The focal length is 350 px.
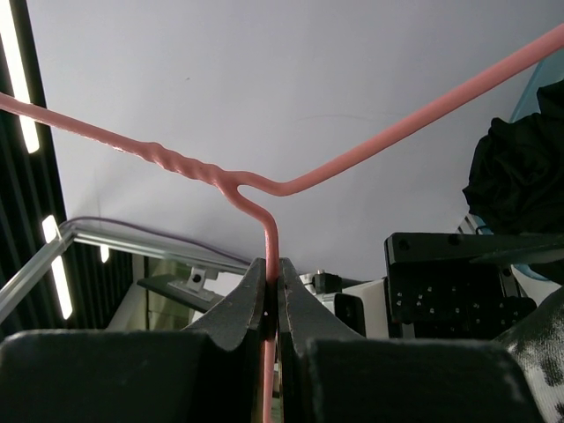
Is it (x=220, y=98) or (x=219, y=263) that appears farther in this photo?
(x=219, y=263)

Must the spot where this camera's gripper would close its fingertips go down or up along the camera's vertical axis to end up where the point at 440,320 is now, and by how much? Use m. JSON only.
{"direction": "down", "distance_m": 0.050}

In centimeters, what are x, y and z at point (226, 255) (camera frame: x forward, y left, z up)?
(89.8, 14.3, -10.6)

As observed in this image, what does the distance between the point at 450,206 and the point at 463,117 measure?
0.680 ft

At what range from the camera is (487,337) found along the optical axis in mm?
222

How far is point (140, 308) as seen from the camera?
4.379 meters

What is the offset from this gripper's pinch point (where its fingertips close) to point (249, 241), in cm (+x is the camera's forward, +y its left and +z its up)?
(71.6, 7.6, -4.8)

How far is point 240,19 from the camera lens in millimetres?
570

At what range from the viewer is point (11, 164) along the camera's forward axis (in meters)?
2.201

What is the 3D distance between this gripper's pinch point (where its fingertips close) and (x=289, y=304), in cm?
5.9

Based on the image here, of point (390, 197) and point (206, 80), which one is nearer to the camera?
point (206, 80)

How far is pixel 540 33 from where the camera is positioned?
533 mm

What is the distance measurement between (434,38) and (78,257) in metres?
3.448

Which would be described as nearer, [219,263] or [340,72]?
[340,72]

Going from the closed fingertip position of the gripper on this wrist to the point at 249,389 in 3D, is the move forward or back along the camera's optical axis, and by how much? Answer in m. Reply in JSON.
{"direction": "back", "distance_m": 0.094}

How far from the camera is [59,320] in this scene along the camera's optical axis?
3.038 metres

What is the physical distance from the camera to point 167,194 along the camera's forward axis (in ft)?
2.609

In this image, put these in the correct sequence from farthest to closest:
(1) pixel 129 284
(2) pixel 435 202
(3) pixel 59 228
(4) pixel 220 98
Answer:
(1) pixel 129 284, (3) pixel 59 228, (2) pixel 435 202, (4) pixel 220 98

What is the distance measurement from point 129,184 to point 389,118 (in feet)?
1.899

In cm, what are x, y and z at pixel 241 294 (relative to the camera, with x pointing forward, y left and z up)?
(9.8, 1.1, -2.3)

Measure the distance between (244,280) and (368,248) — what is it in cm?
77.3

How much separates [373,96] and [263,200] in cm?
32.2

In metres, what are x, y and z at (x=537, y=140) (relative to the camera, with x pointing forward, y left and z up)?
(0.421, -0.315, 0.091)

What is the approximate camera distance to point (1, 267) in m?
2.301

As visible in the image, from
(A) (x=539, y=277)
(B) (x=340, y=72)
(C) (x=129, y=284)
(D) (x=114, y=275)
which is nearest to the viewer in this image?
(A) (x=539, y=277)

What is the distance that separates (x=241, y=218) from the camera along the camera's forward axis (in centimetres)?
82.3

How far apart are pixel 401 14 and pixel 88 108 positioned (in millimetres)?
602
